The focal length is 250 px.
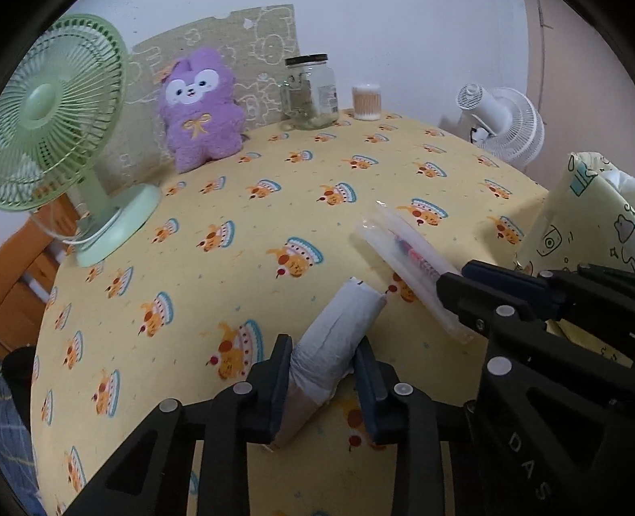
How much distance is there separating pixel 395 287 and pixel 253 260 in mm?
105

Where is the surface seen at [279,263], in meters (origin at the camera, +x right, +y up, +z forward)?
(-0.028, -0.004, 0.177)

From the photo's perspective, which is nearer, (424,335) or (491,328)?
(491,328)

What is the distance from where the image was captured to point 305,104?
36.9 centimetres

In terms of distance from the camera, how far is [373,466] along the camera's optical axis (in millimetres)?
81

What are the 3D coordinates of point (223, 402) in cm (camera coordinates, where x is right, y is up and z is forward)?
(-3.1, -4.6, 6.7)

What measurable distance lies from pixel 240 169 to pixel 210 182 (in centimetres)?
4.4

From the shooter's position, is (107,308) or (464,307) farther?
(107,308)

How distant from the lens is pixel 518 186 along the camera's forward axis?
0.228 meters

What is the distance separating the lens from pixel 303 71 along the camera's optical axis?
326mm

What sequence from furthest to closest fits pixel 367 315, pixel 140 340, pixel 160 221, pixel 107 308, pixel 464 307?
pixel 160 221 → pixel 107 308 → pixel 140 340 → pixel 367 315 → pixel 464 307

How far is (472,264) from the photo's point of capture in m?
0.110

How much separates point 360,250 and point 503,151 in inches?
25.80

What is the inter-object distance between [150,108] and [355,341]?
51.5 cm

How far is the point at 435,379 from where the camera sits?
107mm

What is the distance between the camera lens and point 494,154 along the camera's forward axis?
52.6 cm

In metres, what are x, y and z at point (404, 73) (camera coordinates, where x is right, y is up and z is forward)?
(0.225, 0.494, 0.492)

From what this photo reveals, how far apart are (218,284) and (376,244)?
0.379ft

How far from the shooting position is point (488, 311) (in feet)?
0.255

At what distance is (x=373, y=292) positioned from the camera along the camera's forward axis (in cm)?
11.7

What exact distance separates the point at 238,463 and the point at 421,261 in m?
0.131

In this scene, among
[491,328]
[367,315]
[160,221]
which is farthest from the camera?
[160,221]

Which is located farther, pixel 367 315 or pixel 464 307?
pixel 367 315
